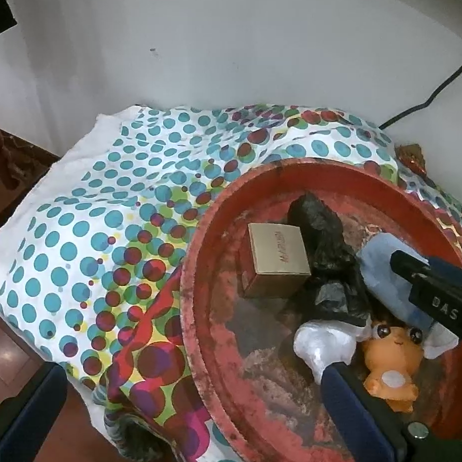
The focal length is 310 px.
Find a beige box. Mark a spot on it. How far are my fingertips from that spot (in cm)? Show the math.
Where the fingertips would meet: pixel (193, 356), depth ≈ 13.1 cm
Beige box: pixel (271, 258), depth ≈ 21.8 cm
Ahead = object depth − fingertip depth = 21.8 − 13.1 = 8.7 cm
Right of the fingertips ≈ 5.6 cm
Down from the fingertips ≈ -4.7 cm
Total distance = √(ahead² + right² + down²) = √(8.7² + 5.6² + (-4.7)²) = 11.4 cm
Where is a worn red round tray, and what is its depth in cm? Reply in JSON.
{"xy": [258, 391], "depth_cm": 21.5}
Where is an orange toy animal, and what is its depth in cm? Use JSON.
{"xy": [394, 353], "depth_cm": 19.6}
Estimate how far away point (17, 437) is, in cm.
6.7
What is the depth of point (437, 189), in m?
0.366
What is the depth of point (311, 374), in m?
0.224
